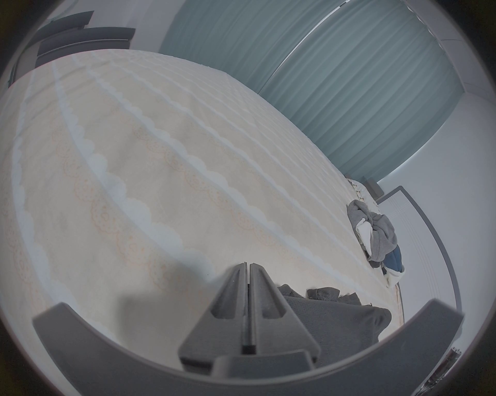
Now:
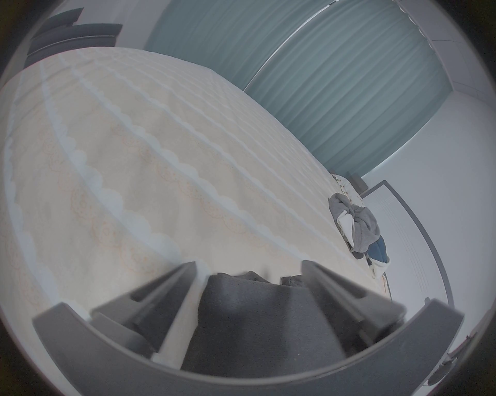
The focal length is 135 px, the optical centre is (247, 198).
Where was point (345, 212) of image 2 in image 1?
[363, 220]
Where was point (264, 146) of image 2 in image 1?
[285, 152]
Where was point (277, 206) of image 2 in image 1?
[302, 216]
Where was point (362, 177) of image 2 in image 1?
[378, 182]
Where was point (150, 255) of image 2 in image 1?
[183, 273]
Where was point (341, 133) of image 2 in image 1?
[357, 137]
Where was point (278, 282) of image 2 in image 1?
[305, 295]
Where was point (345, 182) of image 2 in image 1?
[361, 188]
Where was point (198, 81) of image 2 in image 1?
[216, 85]
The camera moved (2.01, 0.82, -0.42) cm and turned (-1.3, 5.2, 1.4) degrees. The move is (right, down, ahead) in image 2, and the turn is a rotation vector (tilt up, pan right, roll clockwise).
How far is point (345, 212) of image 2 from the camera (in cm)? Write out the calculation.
Match in image 1: (363, 220)
Lens distortion: too large to triangulate
Depth by eye ≈ 40.3 cm
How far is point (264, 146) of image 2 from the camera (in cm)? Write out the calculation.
Match in image 1: (285, 152)
Lens distortion: small
Corrected for the turn = (285, 152) rotated by (1.3, -5.2, -1.4) degrees = (271, 149)
Parallax in x = 271 − 264 = 7 px, too small to triangulate
Depth by eye ≈ 34.7 cm
